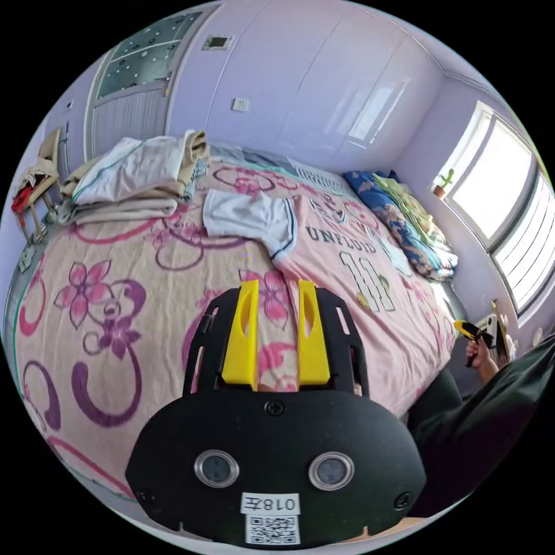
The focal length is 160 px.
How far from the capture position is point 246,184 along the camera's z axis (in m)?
0.63

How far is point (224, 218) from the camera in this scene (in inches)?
17.42

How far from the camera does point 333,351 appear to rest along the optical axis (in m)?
0.07

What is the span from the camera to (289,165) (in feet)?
3.65

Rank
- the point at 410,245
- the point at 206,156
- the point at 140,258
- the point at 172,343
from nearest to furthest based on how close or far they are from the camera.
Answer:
the point at 172,343 → the point at 140,258 → the point at 206,156 → the point at 410,245

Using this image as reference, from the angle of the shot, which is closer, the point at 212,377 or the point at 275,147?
the point at 212,377

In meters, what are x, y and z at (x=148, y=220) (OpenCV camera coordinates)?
(-0.351, -0.167, 0.335)

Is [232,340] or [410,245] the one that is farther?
[410,245]

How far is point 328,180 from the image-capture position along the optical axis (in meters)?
1.29

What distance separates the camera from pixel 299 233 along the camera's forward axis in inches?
21.09

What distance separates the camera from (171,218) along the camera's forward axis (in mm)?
378

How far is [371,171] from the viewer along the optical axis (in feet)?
5.05

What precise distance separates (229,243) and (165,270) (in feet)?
0.57

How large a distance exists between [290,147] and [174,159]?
1.46 metres

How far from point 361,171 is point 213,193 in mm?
1870

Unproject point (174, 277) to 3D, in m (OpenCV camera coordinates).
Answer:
(-0.209, -0.011, 0.286)

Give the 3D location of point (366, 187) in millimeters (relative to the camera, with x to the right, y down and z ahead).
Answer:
(818, -884, 1235)

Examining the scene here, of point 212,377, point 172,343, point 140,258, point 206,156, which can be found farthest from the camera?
point 206,156

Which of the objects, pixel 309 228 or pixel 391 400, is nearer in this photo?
pixel 391 400

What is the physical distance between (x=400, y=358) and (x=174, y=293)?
59.0cm

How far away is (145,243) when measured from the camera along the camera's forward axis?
299 millimetres

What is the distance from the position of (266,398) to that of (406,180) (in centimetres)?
237.7

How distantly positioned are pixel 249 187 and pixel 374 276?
24.63 inches
